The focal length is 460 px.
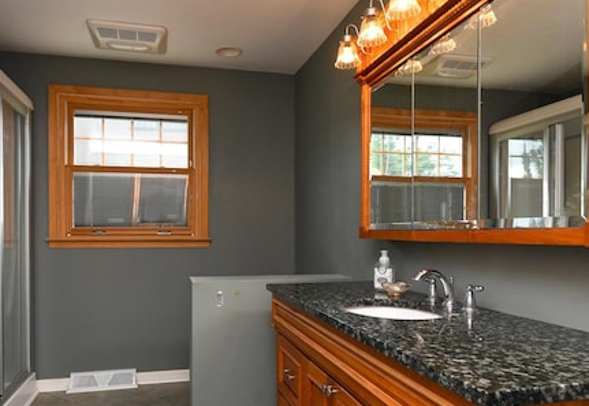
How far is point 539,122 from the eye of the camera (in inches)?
54.8

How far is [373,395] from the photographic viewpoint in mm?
1237

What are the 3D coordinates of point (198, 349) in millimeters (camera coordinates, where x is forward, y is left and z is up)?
(2516, 546, -836)

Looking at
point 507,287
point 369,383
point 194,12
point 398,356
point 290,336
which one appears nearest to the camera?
point 398,356

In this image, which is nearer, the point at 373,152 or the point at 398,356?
the point at 398,356

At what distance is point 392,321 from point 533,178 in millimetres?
597

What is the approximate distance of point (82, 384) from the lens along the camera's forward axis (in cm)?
339

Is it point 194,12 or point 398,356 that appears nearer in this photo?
point 398,356

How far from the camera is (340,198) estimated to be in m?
2.98

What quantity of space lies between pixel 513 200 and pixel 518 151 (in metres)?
0.15

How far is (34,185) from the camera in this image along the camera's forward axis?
346cm

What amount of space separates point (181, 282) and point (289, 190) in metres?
1.22

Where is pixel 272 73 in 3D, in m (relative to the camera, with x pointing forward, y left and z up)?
(4.05, 0.20, 1.11)

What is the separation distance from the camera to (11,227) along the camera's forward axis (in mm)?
2974

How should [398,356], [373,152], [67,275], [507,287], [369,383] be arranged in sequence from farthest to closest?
1. [67,275]
2. [373,152]
3. [507,287]
4. [369,383]
5. [398,356]

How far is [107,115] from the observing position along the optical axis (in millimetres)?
3713

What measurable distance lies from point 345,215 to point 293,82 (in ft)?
5.45

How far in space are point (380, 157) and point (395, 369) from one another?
1.40 m

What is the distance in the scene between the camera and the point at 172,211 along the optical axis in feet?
12.4

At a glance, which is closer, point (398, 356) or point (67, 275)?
point (398, 356)

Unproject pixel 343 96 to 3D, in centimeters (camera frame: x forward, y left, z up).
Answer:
(298, -31, 67)

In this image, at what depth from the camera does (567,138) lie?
1.28 meters

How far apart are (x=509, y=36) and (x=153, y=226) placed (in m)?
2.96
